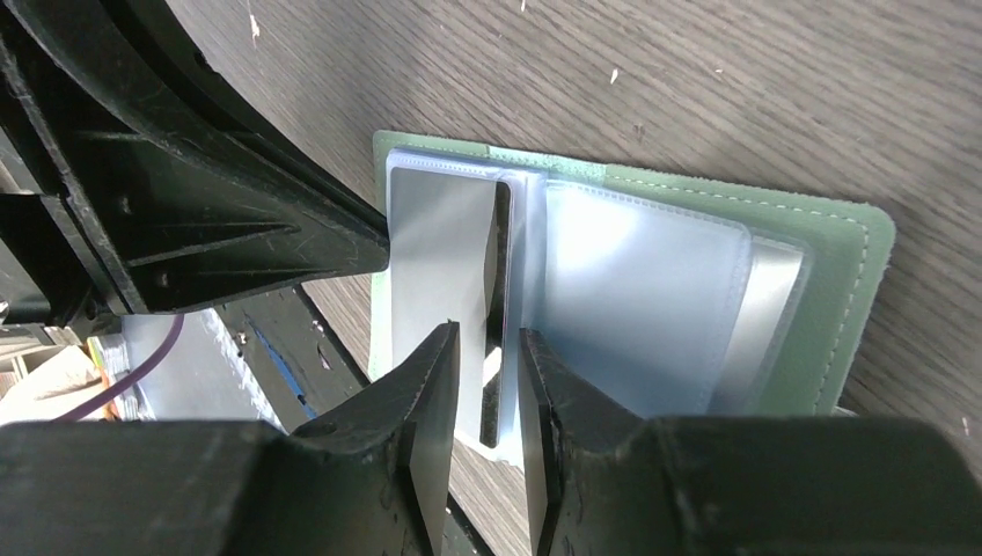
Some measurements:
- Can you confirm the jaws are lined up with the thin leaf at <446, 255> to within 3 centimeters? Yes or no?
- yes
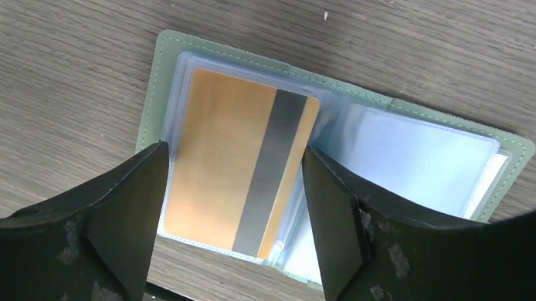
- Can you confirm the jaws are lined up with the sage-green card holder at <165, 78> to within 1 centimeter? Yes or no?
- no
